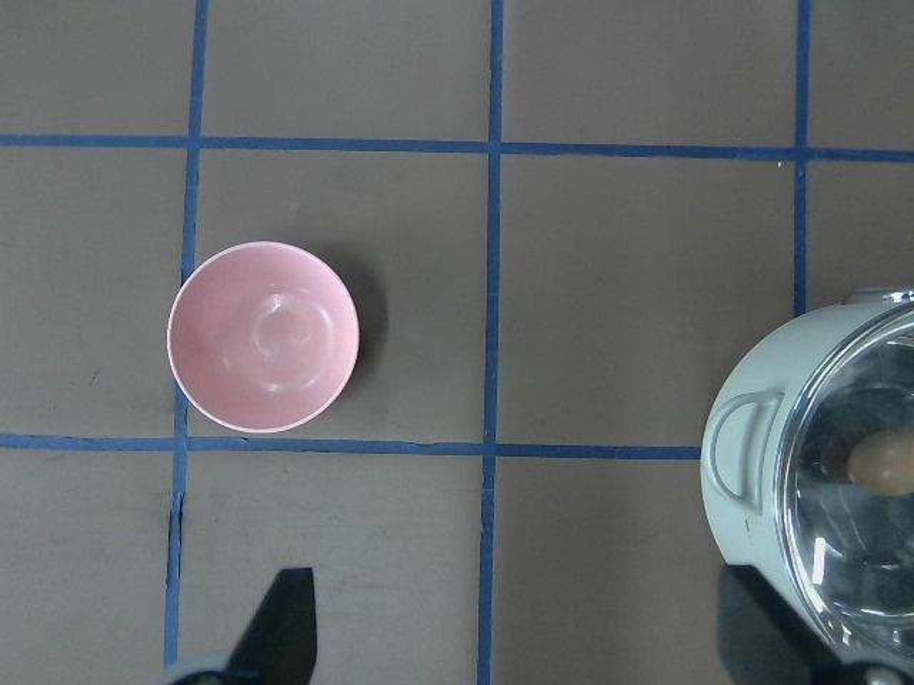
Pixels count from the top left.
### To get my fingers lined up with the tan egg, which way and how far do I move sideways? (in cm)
Right by 26.5 centimetres.

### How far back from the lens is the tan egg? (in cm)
43.6 centimetres.

